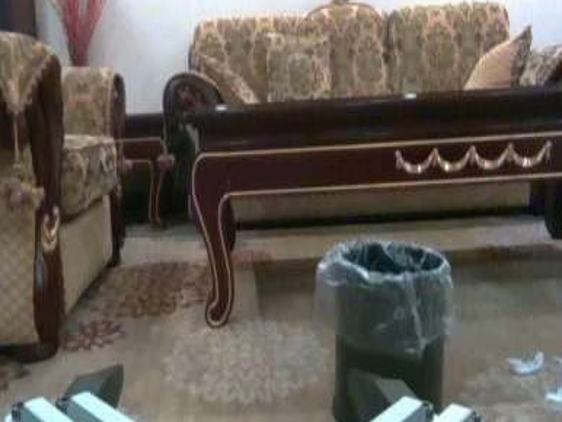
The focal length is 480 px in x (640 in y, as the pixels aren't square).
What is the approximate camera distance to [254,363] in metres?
1.23

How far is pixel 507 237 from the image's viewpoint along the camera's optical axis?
2.27 metres

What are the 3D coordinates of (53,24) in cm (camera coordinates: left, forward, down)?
(160.2, 313.6, -99.2)

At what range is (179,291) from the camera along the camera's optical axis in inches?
67.30

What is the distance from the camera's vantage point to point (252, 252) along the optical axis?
2151 mm

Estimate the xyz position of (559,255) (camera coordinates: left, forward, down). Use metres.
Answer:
(-1.077, 2.016, 0.132)

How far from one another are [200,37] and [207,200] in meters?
1.82

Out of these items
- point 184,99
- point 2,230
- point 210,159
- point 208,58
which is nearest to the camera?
point 2,230

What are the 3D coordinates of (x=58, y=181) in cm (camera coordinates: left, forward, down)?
(63.1, 126.7, -6.5)

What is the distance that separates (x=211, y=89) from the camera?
2464 mm

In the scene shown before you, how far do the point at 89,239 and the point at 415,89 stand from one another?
2.19 m

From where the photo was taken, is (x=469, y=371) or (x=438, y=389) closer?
(x=438, y=389)

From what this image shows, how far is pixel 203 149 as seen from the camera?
1.32 metres

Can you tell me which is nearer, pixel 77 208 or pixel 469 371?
pixel 469 371

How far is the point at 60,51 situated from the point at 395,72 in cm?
224.1

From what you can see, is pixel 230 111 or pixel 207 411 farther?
pixel 230 111

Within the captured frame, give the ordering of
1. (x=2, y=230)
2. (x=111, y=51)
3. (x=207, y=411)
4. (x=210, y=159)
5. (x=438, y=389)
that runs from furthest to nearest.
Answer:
(x=111, y=51)
(x=210, y=159)
(x=2, y=230)
(x=207, y=411)
(x=438, y=389)

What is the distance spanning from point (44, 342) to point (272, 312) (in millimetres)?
692

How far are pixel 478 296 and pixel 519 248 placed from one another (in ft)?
2.07

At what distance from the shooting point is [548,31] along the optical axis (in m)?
3.50

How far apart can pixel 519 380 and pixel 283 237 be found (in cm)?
136.8

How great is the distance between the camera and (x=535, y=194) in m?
2.56

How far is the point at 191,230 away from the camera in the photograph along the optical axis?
253.3 centimetres
